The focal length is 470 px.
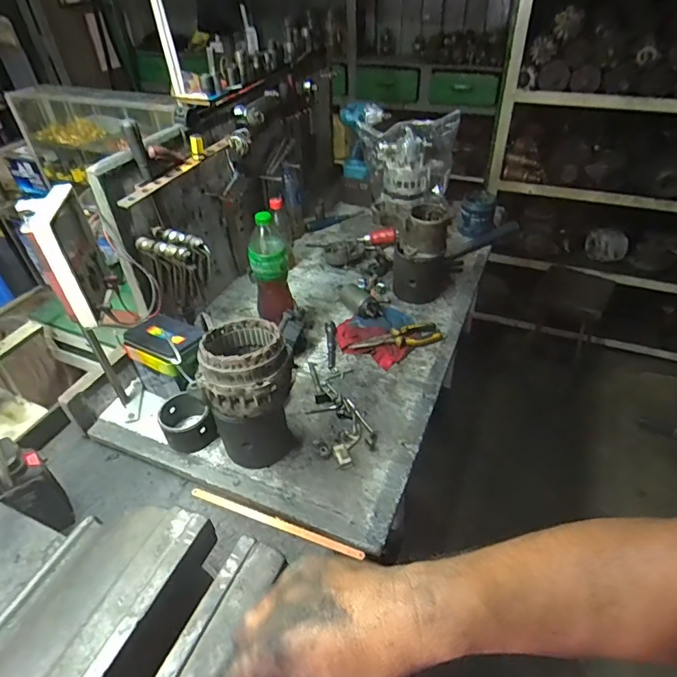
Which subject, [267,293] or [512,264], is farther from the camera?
[512,264]

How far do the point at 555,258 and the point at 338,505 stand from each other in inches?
69.83

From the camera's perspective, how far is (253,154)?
3.707 ft

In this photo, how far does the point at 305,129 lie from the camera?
4.373ft

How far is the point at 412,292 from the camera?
3.693 feet

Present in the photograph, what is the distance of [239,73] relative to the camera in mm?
1013

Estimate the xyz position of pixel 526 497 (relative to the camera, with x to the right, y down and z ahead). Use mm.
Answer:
(769, 651, 1906)

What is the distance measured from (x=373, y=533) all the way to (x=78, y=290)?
567mm

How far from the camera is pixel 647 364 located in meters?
2.34

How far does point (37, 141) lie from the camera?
1.42m

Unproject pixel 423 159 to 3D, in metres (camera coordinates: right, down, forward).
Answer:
(0.245, -0.515, 1.341)

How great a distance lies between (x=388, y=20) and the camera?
2021 mm

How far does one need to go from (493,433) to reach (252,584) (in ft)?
5.79

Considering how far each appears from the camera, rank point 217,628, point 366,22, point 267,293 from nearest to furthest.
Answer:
point 217,628, point 267,293, point 366,22

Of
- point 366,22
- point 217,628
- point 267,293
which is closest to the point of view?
point 217,628

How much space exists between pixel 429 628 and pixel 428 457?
1.87m

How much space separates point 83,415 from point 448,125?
1175mm

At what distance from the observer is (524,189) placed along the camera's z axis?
1.94m

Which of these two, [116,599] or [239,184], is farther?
[239,184]

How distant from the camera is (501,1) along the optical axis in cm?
176.0

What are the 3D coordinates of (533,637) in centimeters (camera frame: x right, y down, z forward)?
(12.9, 19.7, 30.7)

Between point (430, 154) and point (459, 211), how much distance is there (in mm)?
186

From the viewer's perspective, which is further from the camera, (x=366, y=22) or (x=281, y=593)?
(x=366, y=22)
